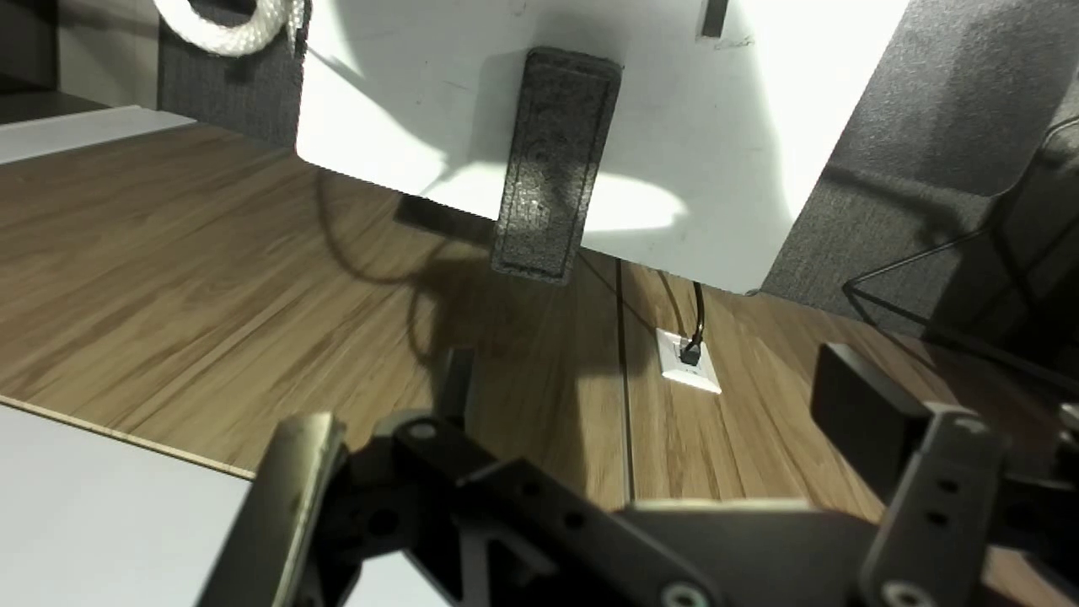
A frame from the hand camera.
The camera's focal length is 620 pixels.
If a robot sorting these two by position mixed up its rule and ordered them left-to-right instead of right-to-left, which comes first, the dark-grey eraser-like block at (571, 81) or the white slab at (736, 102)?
the dark-grey eraser-like block
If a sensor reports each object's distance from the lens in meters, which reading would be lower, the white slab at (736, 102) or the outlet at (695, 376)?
the white slab
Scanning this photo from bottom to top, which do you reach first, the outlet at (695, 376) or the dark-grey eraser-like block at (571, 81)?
the outlet
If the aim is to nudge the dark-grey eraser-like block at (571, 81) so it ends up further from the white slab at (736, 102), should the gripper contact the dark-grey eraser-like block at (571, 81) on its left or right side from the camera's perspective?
right
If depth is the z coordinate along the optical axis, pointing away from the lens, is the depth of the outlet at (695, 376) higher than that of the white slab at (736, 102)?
yes
